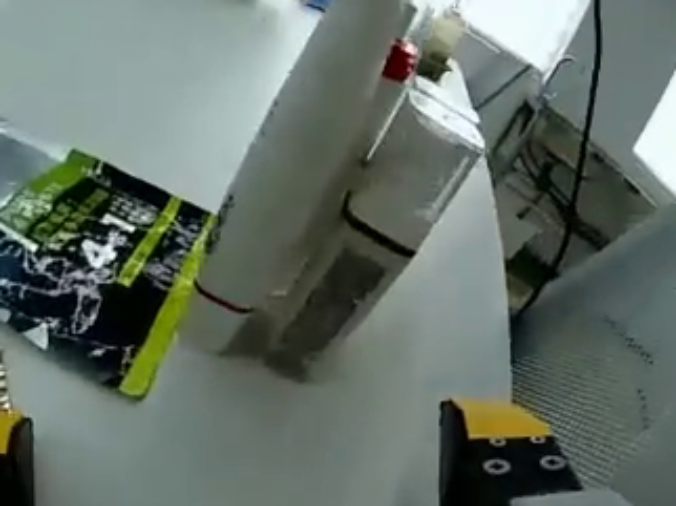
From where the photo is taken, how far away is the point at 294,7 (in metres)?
0.923

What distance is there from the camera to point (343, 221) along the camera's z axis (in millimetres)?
139

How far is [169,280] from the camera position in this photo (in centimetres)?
18.5

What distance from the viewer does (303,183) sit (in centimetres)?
12.3

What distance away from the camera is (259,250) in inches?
5.46

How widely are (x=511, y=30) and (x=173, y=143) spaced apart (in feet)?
7.620

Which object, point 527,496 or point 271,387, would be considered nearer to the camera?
point 527,496

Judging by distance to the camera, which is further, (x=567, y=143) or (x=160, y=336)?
(x=567, y=143)

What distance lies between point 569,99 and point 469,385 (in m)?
2.335

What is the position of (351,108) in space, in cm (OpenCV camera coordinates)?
(0.4, -3.6, 10.9)

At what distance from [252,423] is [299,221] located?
8.3cm

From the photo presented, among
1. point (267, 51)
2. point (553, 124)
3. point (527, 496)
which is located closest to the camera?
point (527, 496)

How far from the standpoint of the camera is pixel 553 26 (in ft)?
6.431

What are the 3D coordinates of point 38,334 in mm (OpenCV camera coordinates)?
(-106, 33, 133)

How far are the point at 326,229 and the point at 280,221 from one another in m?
0.018

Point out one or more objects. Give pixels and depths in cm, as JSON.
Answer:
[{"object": "tall white tube", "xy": [324, 116], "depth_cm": 10.8}]

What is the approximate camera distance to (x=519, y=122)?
2.077 metres

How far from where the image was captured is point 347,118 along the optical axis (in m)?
0.111
